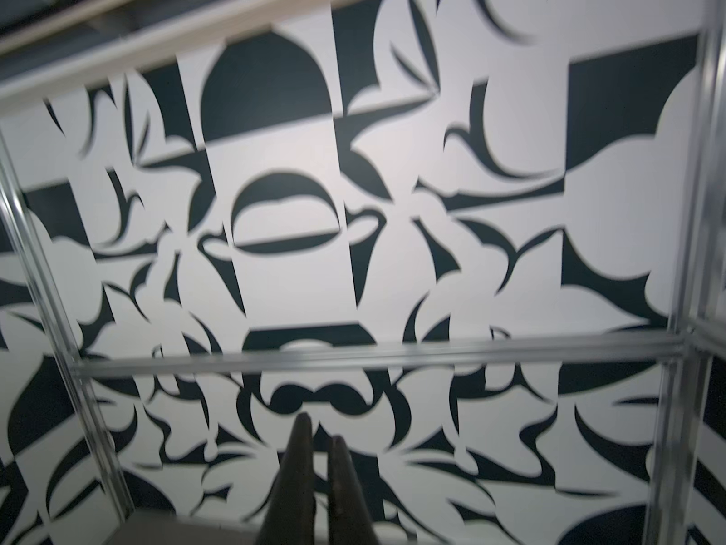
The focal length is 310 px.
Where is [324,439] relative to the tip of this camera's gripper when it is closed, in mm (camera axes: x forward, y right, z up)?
(559, -77, -288)

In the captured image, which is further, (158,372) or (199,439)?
(199,439)

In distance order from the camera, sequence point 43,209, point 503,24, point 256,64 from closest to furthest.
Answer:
point 503,24, point 256,64, point 43,209

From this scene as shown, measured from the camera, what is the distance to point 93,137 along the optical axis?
1.776 feet

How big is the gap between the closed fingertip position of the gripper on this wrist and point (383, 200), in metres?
0.449

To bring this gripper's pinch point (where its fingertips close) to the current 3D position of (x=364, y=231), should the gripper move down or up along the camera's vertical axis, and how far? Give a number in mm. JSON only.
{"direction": "up", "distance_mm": 116}

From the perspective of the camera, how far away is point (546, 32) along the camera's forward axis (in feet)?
1.420

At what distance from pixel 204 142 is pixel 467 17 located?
445mm

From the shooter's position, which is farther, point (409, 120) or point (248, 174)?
point (248, 174)

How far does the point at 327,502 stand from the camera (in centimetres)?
6.5

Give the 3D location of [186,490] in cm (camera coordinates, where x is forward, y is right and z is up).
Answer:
(74.1, -45.7, -52.8)

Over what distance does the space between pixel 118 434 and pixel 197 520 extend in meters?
0.288

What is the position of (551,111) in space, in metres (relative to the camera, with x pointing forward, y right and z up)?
(0.455, 0.260, 0.210)

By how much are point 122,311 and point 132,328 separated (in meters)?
0.042

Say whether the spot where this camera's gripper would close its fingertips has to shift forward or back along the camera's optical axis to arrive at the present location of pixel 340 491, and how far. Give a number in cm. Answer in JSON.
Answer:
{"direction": "back", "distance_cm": 2.2}

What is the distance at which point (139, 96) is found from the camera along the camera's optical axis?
0.512 meters

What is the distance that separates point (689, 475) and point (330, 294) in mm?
626

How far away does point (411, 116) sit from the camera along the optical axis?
1.556 ft

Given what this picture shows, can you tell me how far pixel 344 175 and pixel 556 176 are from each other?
0.315 meters

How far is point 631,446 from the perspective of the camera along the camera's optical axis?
0.564 metres

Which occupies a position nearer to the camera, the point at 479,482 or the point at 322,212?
the point at 322,212

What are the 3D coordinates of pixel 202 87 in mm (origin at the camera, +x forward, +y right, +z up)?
(496, -274, 294)

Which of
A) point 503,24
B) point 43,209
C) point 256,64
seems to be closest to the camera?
point 503,24

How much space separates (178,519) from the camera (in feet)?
2.379

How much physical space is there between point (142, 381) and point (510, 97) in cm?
89.9

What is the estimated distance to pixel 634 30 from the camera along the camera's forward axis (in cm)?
42.4

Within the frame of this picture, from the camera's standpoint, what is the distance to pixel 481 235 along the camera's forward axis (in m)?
0.507
